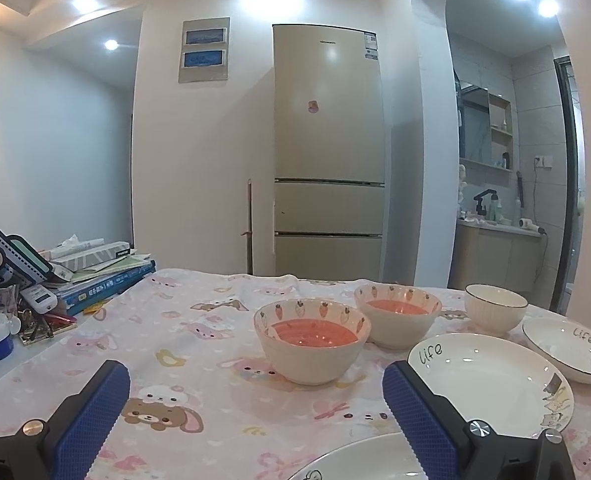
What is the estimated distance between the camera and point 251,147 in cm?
179.6

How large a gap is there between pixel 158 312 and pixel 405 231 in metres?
1.566

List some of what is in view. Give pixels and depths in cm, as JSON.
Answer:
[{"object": "white ribbed bowl", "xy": [495, 309], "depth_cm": 36.7}, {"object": "fridge", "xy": [327, 152], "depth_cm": 136.6}]

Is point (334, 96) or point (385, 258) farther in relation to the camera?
point (385, 258)

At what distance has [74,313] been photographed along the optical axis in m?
0.379

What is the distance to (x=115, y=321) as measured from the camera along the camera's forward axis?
1.220 feet

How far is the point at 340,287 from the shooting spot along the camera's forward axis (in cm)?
60.8

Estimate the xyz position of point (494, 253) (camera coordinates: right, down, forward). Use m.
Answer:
(1.226, 0.044, 1.591)

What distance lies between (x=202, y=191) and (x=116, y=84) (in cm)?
277.2

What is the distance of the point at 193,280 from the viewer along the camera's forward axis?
1.947 ft

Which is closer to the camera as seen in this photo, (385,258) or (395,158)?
(395,158)

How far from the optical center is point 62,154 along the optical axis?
235.1 cm

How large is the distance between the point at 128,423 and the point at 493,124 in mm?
2607

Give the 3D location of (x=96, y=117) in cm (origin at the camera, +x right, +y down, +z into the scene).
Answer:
(-228.0, -154.9, 286.0)

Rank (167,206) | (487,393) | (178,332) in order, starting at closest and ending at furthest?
1. (487,393)
2. (178,332)
3. (167,206)

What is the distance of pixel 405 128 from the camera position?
1.679m

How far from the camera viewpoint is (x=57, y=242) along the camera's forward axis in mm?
2345

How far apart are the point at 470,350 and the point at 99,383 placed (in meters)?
0.388
